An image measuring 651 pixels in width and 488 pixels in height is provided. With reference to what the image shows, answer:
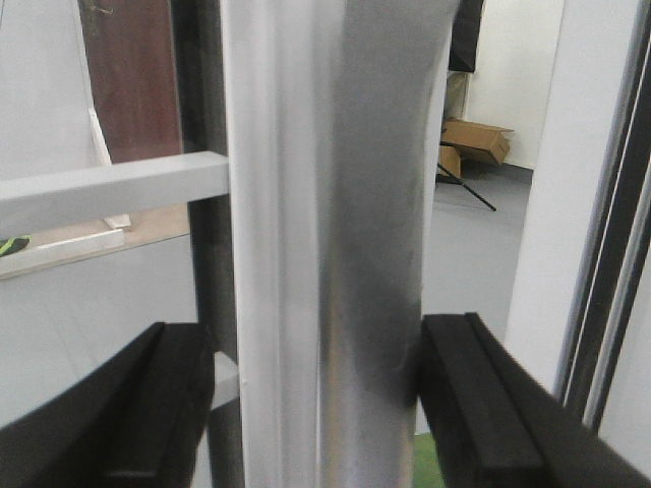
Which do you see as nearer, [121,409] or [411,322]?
[121,409]

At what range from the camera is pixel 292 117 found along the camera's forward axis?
0.109 meters

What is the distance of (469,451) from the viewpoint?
7.5 cm

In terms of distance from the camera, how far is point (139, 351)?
93 millimetres

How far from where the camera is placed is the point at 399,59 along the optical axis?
0.103 meters

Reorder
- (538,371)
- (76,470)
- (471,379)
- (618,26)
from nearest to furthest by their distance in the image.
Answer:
(76,470) → (471,379) → (618,26) → (538,371)

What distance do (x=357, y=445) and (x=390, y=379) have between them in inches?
0.93

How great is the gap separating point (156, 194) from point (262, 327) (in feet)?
0.183

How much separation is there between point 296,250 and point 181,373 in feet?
0.133

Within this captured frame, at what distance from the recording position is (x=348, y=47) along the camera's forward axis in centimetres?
10.0

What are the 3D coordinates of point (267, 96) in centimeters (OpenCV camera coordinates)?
(-1.0, -2.8, 11.4)

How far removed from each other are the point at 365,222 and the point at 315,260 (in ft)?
0.048

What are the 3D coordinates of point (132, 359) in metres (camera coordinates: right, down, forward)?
(-0.032, 0.025, 0.090)

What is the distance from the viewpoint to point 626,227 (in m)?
0.307

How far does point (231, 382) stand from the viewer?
180 millimetres

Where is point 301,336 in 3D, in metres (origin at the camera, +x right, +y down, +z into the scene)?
(-0.003, 0.028, 0.124)

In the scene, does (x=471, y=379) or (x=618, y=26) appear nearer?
(x=471, y=379)

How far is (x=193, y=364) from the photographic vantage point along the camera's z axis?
3.62 inches

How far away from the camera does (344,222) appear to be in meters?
0.110

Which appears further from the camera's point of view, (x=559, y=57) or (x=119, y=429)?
(x=559, y=57)

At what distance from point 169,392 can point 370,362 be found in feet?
0.151

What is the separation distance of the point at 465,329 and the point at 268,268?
0.172 ft

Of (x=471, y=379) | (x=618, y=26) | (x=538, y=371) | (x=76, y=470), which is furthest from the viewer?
(x=538, y=371)
